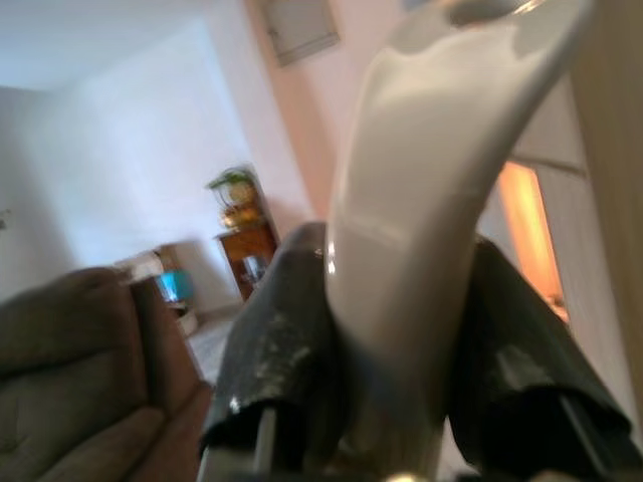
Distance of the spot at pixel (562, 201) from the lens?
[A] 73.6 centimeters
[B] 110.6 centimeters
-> B
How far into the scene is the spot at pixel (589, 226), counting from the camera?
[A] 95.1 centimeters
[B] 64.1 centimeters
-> A
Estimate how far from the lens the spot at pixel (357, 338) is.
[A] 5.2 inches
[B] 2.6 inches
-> B
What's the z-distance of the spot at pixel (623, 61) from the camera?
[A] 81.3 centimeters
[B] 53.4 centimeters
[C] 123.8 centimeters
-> A
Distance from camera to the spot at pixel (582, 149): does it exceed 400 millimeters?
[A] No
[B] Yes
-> B
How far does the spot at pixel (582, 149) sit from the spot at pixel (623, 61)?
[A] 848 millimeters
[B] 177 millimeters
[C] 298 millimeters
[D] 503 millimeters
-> B
